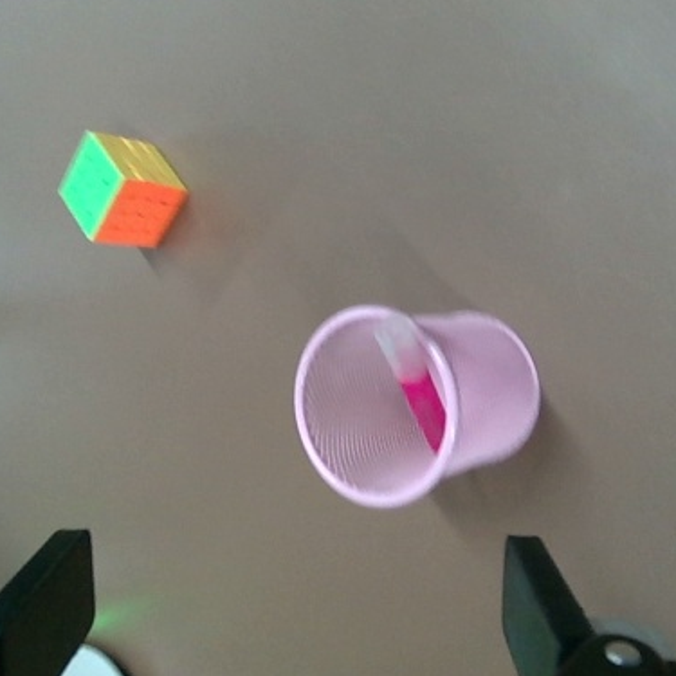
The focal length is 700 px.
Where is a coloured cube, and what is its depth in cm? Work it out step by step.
Pixel: (119, 191)
Endpoints: (69, 167), (175, 218)
Size in the image = sqrt((175 - 69)^2 + (218 - 167)^2) = 118 px
True size: about 8.6 cm
Distance = focal length * true size / size in the image = 700 * 8.6 / 118 = 51.0 cm
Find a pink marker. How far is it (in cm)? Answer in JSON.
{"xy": [422, 406], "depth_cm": 34.2}
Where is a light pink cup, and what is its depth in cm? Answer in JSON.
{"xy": [500, 395], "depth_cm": 33.3}
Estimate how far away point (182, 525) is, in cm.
54.6
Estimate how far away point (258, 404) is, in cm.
49.4
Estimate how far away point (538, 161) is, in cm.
36.7
